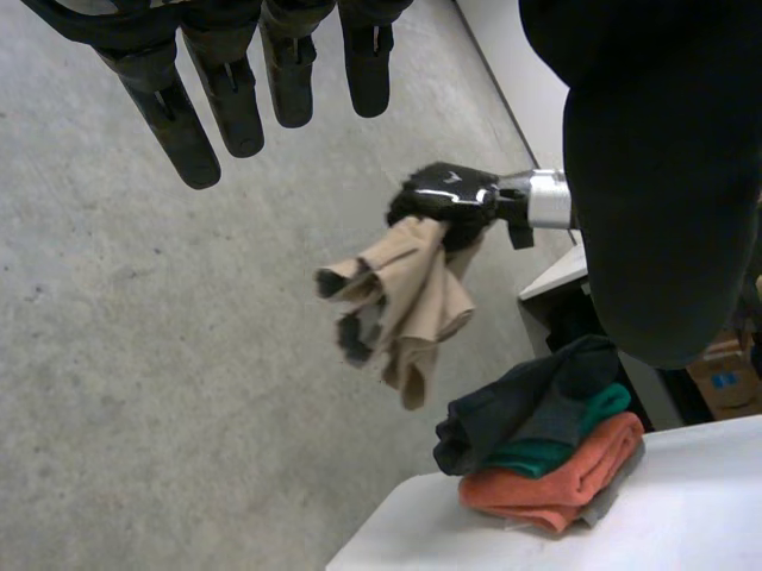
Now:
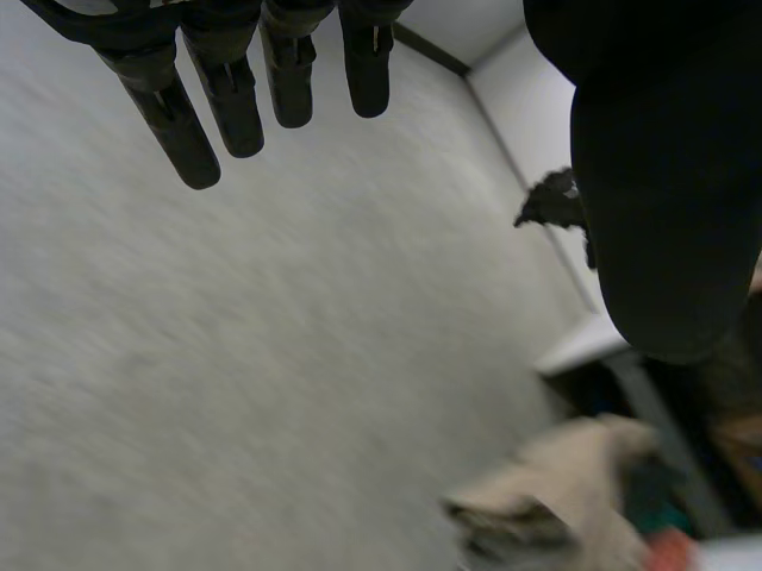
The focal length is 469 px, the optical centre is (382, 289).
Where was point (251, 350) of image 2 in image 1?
[242, 269]
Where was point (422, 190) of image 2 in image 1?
[408, 118]
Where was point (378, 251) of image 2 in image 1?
[364, 178]
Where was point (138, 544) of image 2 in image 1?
[146, 439]
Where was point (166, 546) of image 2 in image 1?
[171, 442]
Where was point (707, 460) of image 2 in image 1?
[674, 379]
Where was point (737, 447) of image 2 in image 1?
[702, 367]
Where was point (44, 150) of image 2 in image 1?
[18, 63]
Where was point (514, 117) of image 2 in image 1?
[505, 43]
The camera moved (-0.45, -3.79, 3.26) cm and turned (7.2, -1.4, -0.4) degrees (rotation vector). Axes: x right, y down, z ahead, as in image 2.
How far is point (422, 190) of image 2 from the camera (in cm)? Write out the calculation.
In image 1: (408, 118)
Lens distortion: small
Corrected for the turn = (408, 118) rotated by (-7.2, 1.4, 0.4) degrees = (419, 182)
Shift in y = 182 - 190 = -8 px, too small to triangulate
Depth by eye ~ 168.0 cm
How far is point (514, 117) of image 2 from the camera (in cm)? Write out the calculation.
In image 1: (505, 43)
Lens distortion: small
Corrected for the turn = (505, 43) rotated by (-7.2, 1.4, 0.4) degrees = (512, 113)
Shift in y = 113 - 117 = -4 px, too small to triangulate
Depth by eye ~ 266.8 cm
